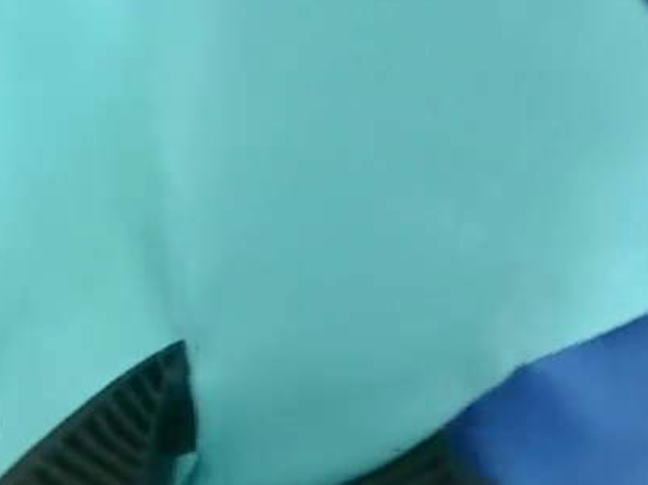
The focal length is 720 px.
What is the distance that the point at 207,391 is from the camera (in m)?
0.12

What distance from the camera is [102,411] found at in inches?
4.13

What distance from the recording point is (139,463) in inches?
3.81

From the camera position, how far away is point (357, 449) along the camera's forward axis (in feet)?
0.35

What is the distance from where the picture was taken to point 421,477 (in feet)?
0.32
